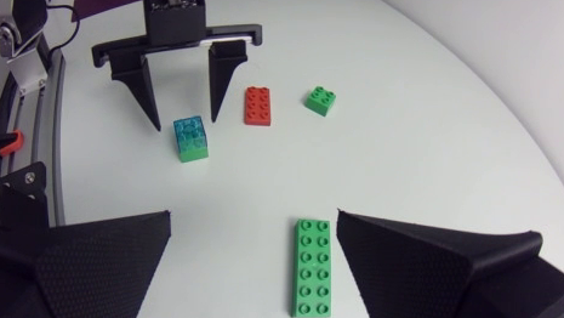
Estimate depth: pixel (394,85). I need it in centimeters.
~44.8 centimeters

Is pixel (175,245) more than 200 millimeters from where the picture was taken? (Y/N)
Y

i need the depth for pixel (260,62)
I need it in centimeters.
~42.5 centimeters

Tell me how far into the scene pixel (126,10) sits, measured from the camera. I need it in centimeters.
~50.5 centimeters

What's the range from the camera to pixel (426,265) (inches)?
~2.3 inches

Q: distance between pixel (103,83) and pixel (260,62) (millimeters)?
~255 millimeters

